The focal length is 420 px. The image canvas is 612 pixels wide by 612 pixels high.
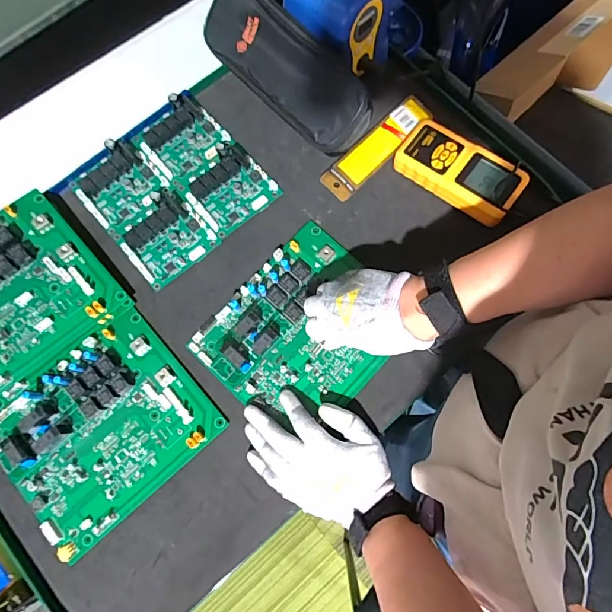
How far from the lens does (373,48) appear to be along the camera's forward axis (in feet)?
1.665

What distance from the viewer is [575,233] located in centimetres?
32.2

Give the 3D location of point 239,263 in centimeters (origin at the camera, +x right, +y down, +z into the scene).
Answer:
(-7.6, -5.0, 49.6)

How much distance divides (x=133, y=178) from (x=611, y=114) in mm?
883

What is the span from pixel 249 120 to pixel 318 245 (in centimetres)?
18.2

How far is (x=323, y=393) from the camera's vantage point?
450mm

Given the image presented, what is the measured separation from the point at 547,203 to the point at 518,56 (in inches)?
11.73

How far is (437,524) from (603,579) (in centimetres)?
26.3

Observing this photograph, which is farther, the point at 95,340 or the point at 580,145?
the point at 580,145

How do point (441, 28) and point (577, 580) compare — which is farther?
point (441, 28)

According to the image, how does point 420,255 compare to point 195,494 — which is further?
point 420,255

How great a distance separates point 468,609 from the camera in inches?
12.00

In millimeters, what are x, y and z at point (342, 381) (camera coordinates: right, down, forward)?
(39, 81, 452)

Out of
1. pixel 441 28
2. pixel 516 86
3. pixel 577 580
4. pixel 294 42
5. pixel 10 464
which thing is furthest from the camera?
pixel 441 28

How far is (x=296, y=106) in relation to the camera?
1.622ft

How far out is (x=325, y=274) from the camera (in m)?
0.488

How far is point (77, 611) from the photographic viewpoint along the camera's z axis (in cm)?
40.9

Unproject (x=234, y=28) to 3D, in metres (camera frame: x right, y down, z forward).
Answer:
(-0.082, -0.321, 0.499)

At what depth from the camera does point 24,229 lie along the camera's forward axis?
482 mm

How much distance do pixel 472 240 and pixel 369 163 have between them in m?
0.152

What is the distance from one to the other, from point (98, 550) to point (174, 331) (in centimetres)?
22.8

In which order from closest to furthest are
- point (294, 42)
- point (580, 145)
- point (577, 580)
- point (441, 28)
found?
point (577, 580), point (294, 42), point (580, 145), point (441, 28)

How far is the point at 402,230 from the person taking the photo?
19.47 inches
